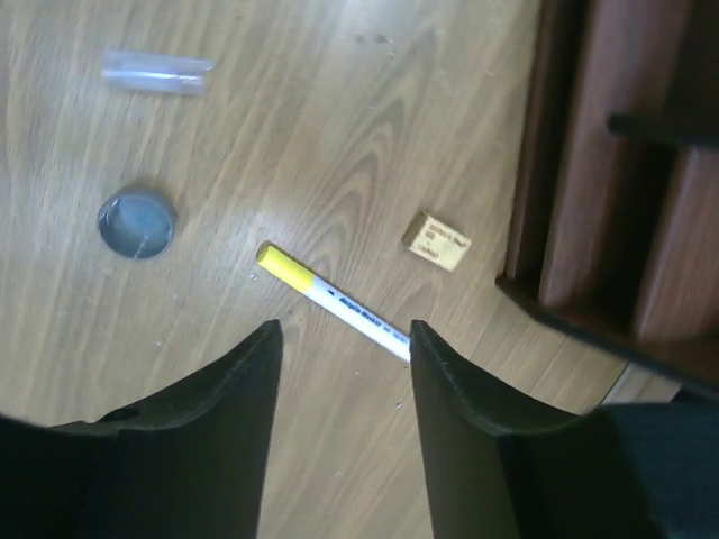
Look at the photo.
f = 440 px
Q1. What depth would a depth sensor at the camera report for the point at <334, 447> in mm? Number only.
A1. 309

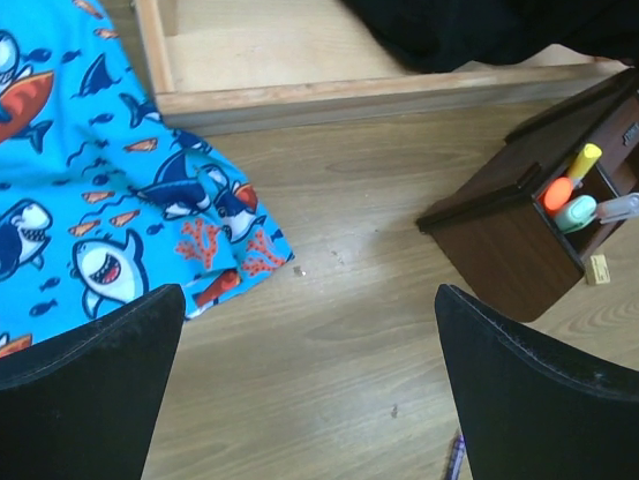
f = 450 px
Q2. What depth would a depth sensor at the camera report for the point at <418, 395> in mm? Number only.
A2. 415

